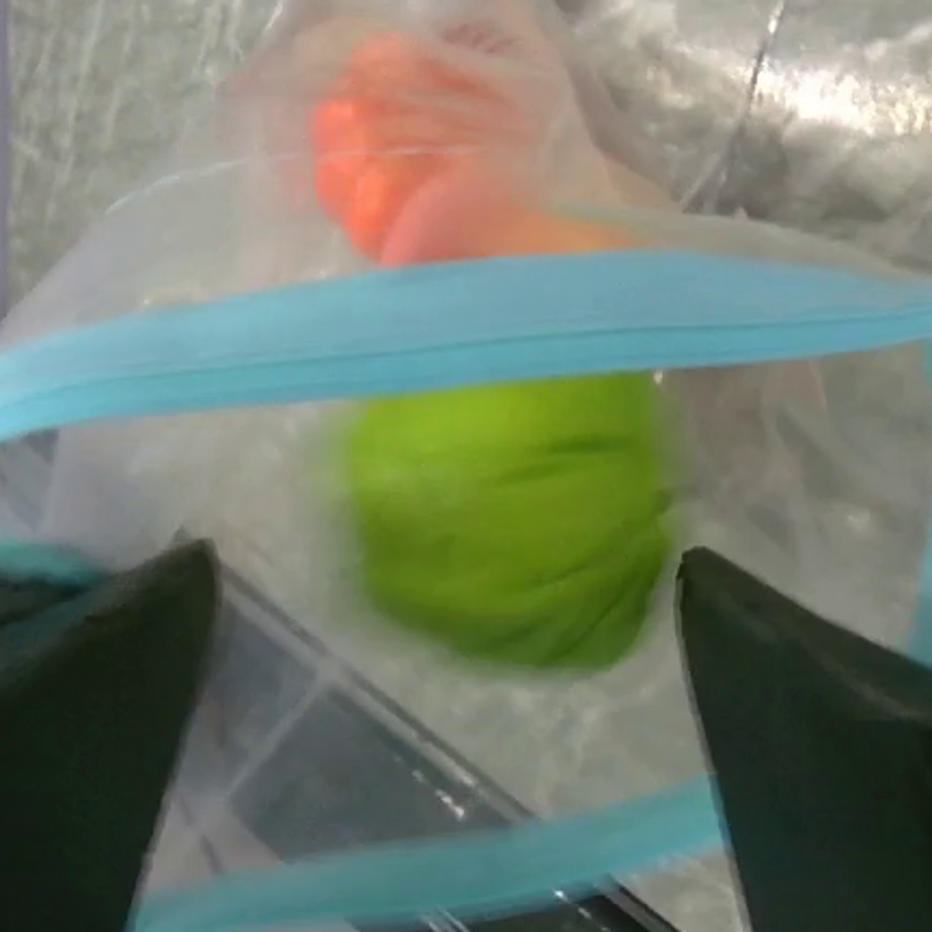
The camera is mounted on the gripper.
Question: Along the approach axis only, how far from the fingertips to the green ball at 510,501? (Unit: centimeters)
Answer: Approximately 1.1 centimeters

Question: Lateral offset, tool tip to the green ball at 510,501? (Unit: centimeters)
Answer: Right by 1.2 centimeters

